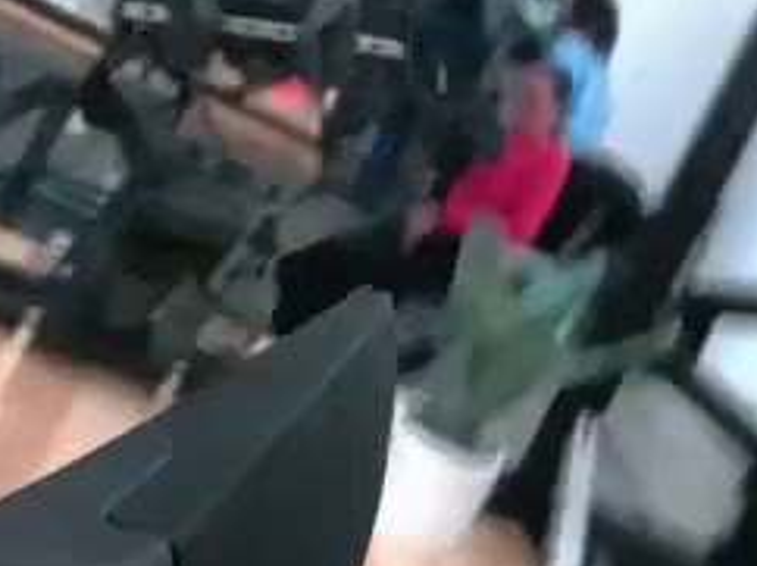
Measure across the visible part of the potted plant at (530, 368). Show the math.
True size ≈ 22.8 cm
Edges: (457, 540), (577, 261)
Size in pixels = √((577 - 457)² + (540 - 261)²) = 304 px
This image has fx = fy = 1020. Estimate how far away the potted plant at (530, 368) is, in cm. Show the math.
Distance = focal length × true size / size in pixels = 1020 × 22.8 / 304 = 76.5 cm
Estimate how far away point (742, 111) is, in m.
0.856
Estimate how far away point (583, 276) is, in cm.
77.2
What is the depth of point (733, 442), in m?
0.997
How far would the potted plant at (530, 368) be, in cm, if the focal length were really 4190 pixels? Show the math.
Distance = focal length × true size / size in pixels = 4190 × 22.8 / 304 = 314.2 cm
